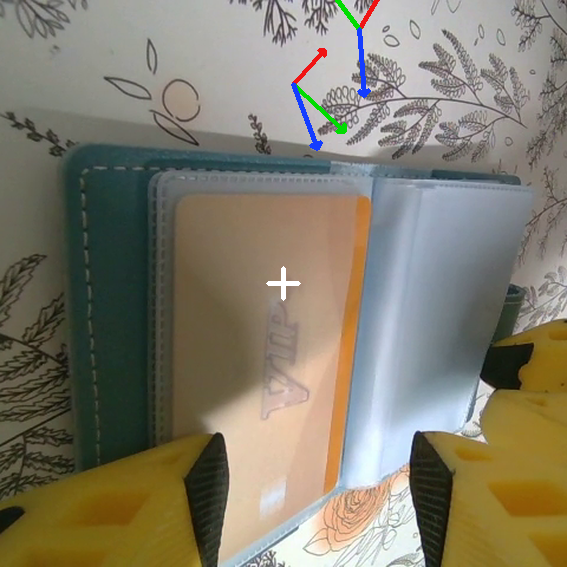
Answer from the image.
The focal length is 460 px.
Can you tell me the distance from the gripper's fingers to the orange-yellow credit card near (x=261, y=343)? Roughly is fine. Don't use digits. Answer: twenty-six millimetres
